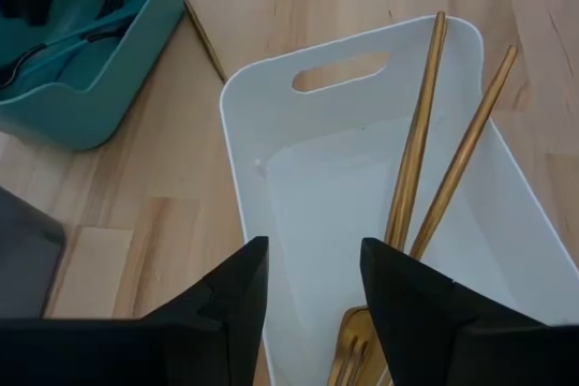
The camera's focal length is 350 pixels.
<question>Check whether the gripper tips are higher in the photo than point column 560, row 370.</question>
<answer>Yes</answer>
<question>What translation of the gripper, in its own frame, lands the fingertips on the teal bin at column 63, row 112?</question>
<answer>Left 165 millimetres, up 29 millimetres, forward 146 millimetres</answer>
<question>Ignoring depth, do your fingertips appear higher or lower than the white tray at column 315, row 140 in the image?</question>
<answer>Lower</answer>
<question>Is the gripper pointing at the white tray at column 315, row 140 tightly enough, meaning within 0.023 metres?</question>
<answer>Yes</answer>
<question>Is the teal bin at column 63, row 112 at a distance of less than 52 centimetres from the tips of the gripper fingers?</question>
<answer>Yes</answer>
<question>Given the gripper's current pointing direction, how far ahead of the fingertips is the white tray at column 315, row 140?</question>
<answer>155 millimetres</answer>
